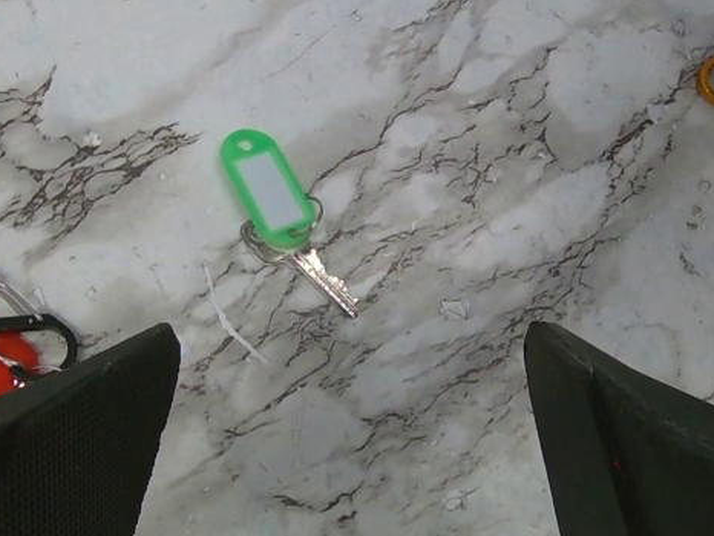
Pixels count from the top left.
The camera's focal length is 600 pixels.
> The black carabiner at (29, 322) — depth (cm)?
19.9 cm
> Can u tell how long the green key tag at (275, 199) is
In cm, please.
4.9 cm
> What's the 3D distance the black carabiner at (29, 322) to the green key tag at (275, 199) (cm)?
9.2 cm
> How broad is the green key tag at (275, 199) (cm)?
2.1 cm
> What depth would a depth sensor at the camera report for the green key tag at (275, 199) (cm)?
21.7 cm
